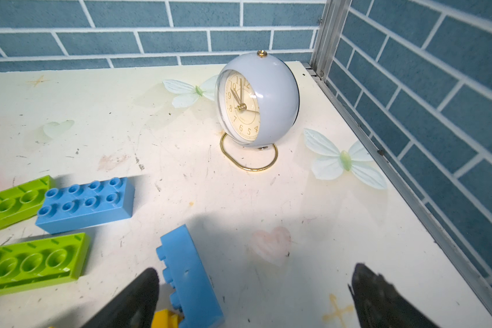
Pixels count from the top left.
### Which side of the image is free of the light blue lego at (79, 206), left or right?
right

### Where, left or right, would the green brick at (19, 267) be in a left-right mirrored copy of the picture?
right

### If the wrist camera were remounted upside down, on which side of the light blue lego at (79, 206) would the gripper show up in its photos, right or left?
left

